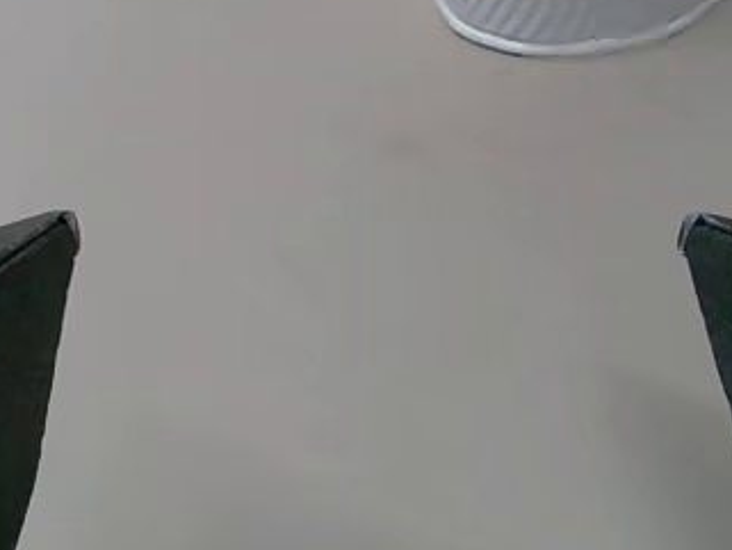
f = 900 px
Question: For the spot at pixel 311,147 and the spot at pixel 667,450, how much farther from the camera is the first? Report lengths in centimeters.
Answer: 6.5

Question: Is distance camera to the spot at pixel 507,33 smaller than 44 cm? (Y/N)
Answer: Y

Question: How far away from the viewer does the spot at pixel 648,163 sit? Report lengths in centimeters.
Answer: 17.8

